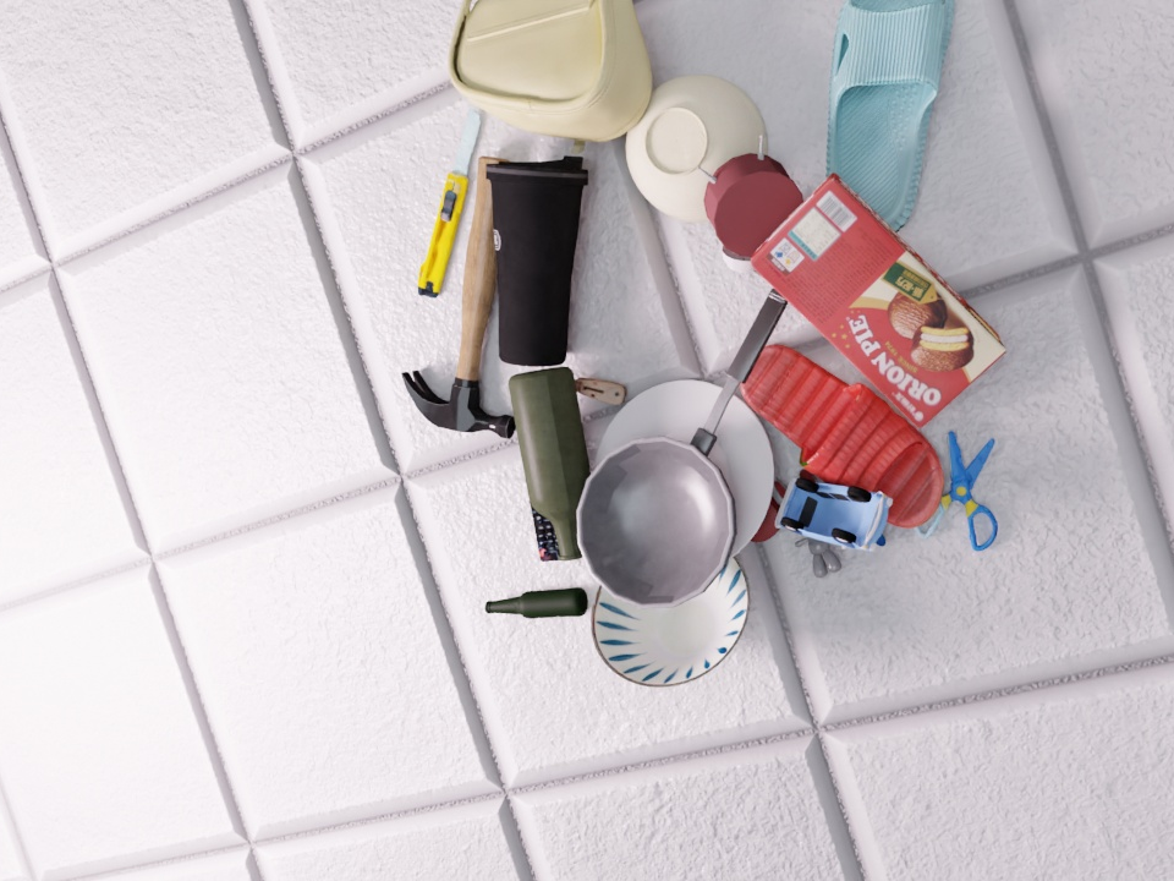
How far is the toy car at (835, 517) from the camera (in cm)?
109.7
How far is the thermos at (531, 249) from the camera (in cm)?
119.5
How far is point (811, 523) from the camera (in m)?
1.160
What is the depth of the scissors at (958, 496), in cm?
113.7
